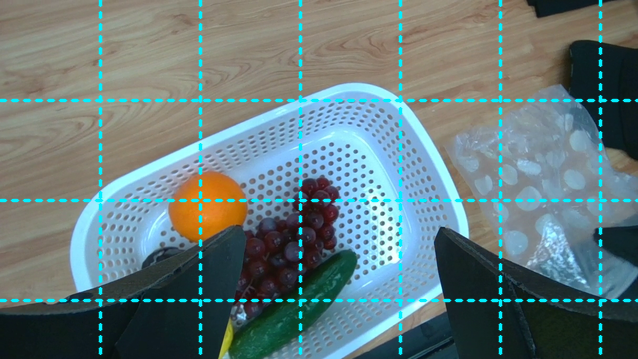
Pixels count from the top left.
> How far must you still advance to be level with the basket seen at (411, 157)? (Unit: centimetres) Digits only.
20.4
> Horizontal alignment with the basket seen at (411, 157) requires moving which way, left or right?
right
